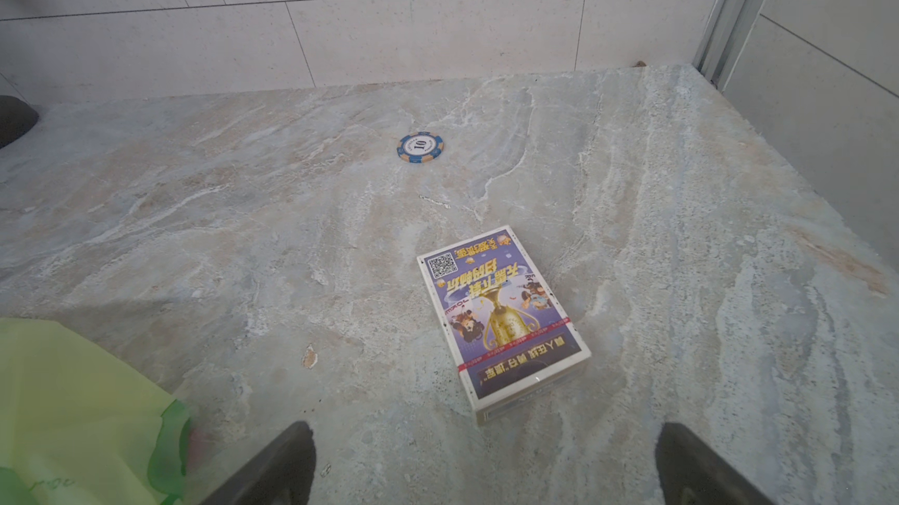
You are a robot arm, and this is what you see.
[request] How wide is the small printed box at 515,343 from the gripper's point of view?
A. 12 cm
B. 6 cm
[reply] B
[request] Distance of the blue poker chip at 421,146 from the lens?
A. 31 cm
B. 63 cm
C. 44 cm
D. 90 cm
[reply] A
[request] Compute the real length of the small printed box at 515,343.
A. 9 cm
B. 14 cm
[reply] A
